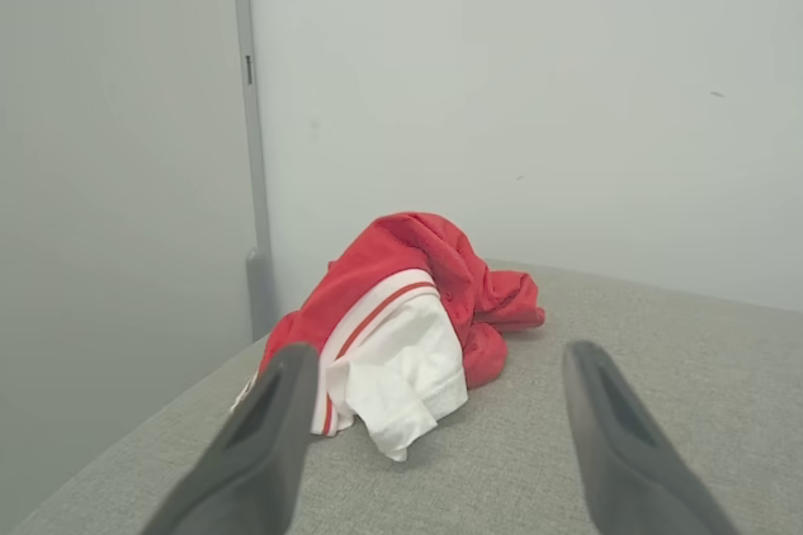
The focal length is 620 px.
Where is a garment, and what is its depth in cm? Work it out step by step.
Pixel: (406, 313)
Edges: (328, 271), (464, 393)
Size in pixels = √((464 − 328)² + (393 − 271)²) = 183 px
True size ≈ 10.7 cm
Distance = focal length × true size / size in pixels = 620 × 10.7 / 183 = 36.3 cm
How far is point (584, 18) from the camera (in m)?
0.676
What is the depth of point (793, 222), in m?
0.668
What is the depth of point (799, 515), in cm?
29.3
